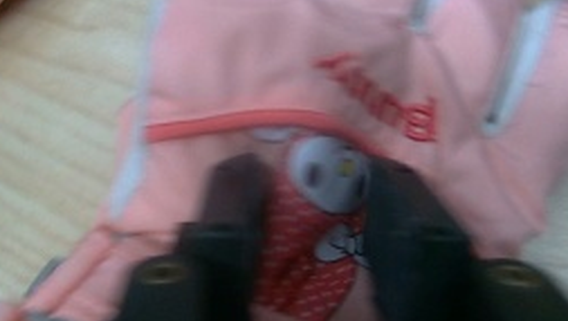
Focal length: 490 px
Q: Find the distance between the surface at 1,63 and the camera.
A: Approximately 6.2 in.
Q: distance camera the surface at 218,169
A: Approximately 3.8 in.
Q: Guess how far the surface at 230,245 is from the lens.
A: Approximately 2.9 in.
Q: Work out how far the surface at 99,189 is from the camera's viewpoint.
A: Approximately 5.4 in.
Q: What's the 3D distance the surface at 254,108 to the surface at 230,245?
A: Approximately 1.5 in.
Q: Would you say the surface at 88,41 sits under 12 in away from the camera? Reply YES or NO.
A: YES.
Q: Judging from the image, how far is the surface at 1,63 from the surface at 99,189?
A: Approximately 2.4 in.
Q: How much further from the camera does the surface at 129,23 appear to be than the surface at 254,108?
A: Approximately 2.2 in.
